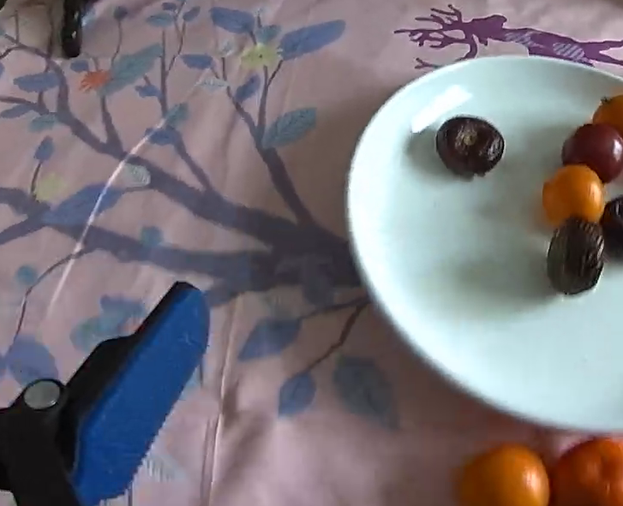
The spot at pixel (514,4) nearer to the lens than the spot at pixel (2,367)? (yes/no)
Answer: no
Is the spot at pixel (454,146) more distant from the camera than 20 cm? (yes/no)
Answer: yes
Say the depth of the spot at pixel (393,360). (Unit: cm) A rough figure will do.
Answer: The spot at pixel (393,360) has a depth from the camera of 25 cm.
Quick one: the spot at pixel (581,382) or the spot at pixel (431,159), which is farther out from the camera?
Answer: Comparing the spot at pixel (581,382) and the spot at pixel (431,159), the more distant object is the spot at pixel (431,159).
Estimate depth: the spot at pixel (456,503). (Unit: cm) A rough figure will do.
Answer: The spot at pixel (456,503) has a depth from the camera of 21 cm.
Measure how far the spot at pixel (393,360) and the spot at pixel (2,367) are from each other. (Unit: cm) A rough figure will do.
Answer: Taking depth into account, the spot at pixel (393,360) and the spot at pixel (2,367) are 21 cm apart.
